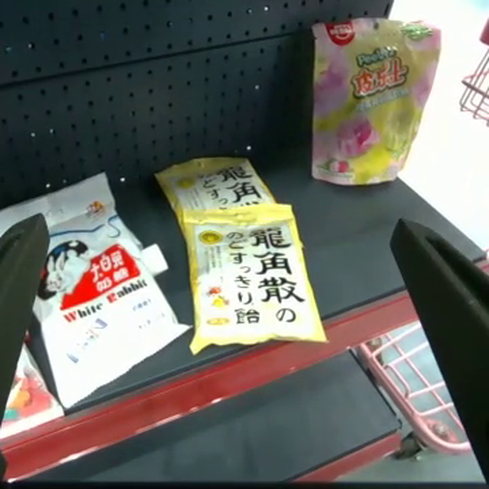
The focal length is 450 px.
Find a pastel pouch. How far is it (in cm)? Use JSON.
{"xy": [374, 101], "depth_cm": 56.1}
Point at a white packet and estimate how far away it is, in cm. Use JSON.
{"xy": [88, 294], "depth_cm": 43.9}
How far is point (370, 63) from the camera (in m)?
0.545
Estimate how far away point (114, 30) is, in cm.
47.0
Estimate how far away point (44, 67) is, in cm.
46.7
